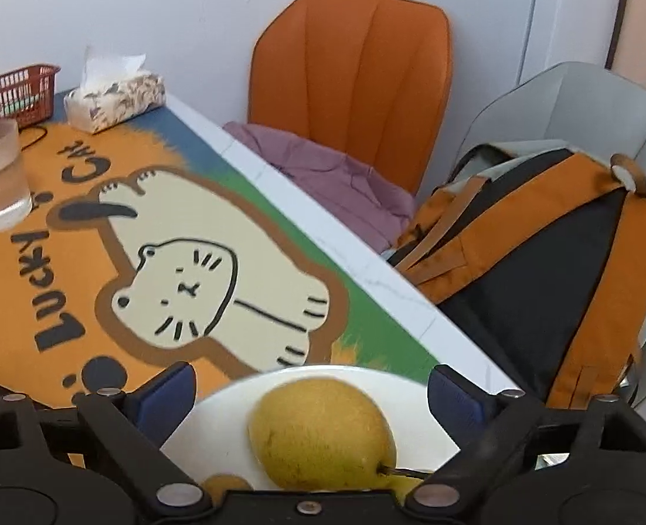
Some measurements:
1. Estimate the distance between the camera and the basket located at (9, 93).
0.57 m from the camera.
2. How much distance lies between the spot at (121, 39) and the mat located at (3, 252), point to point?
approx 0.62 m
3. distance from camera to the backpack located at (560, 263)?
The backpack located at (560, 263) sits about 0.45 m away.
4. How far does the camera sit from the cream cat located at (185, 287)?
About 0.34 m from the camera.
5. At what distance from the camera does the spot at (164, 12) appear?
It's 0.78 m away.
